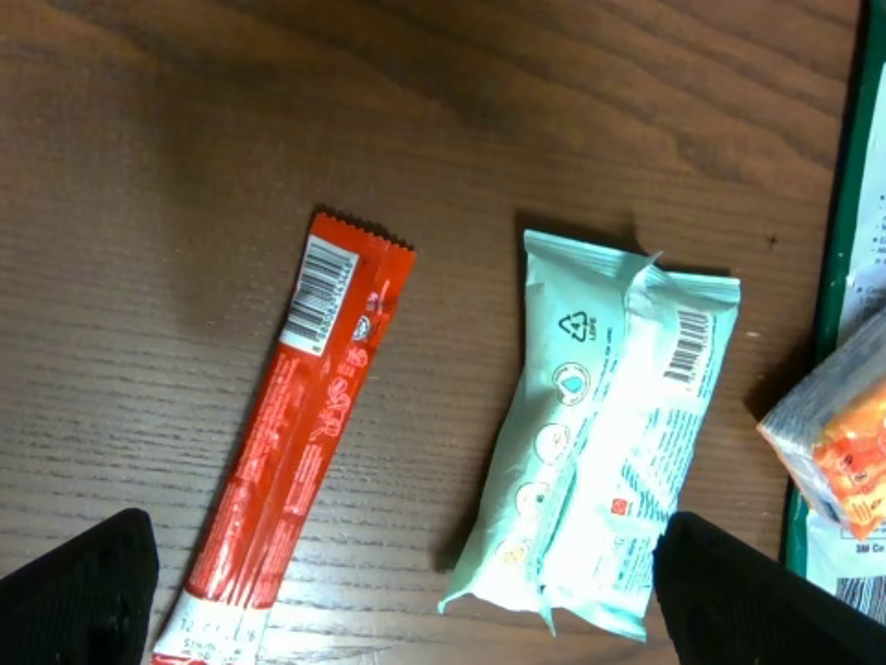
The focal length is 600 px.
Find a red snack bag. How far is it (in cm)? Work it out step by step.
Position in the image: (353, 270)
Opposite edges: (245, 440), (325, 470)
Size in pixels = √((325 − 245)² + (470 − 440)²) = 85 px
Actual size ≈ 2.7 cm
Distance = focal length × actual size / size in pixels = 600 × 2.7 / 85 = 19.1 cm
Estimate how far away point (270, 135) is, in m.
0.18
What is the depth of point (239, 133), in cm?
17.4
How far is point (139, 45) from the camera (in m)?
0.17
